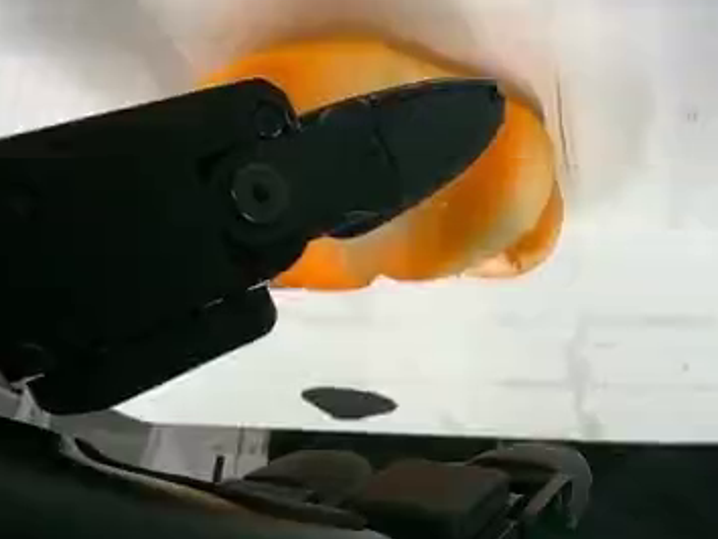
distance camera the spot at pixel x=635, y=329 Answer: 12.9 in.
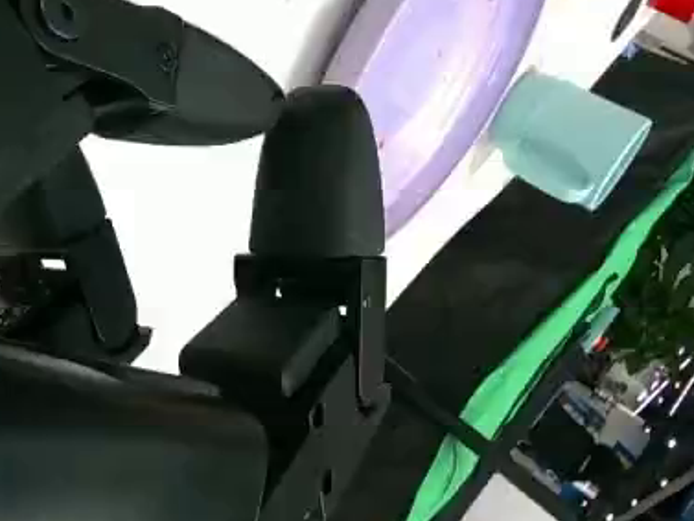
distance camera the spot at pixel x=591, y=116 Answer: 20.9 in.
